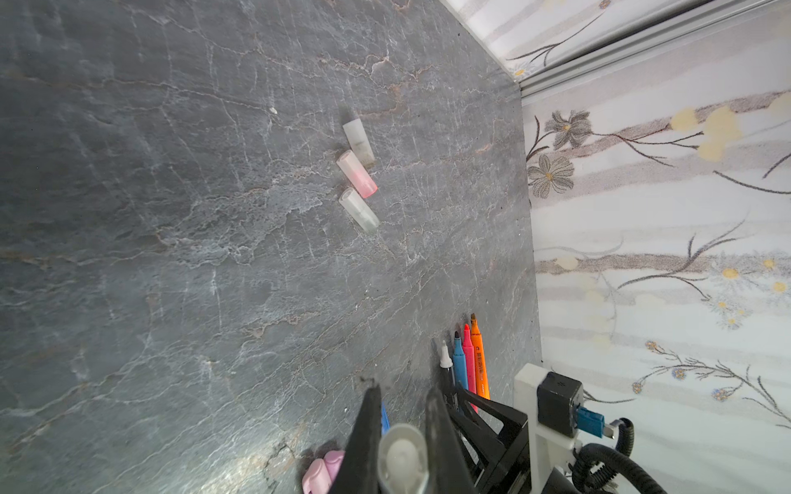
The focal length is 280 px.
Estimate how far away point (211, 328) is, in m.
0.148
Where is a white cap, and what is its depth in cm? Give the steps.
Position in the image: (402, 453)
Endpoints: (377, 458), (427, 458)
Span in the image = 427 - 377 = 50 px
Actual span ≈ 1.2 cm
Depth = focal length * actual span / span in the image = 280 * 1.2 / 50 = 6.7 cm
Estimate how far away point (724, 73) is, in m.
0.492
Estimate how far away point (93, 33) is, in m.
0.121
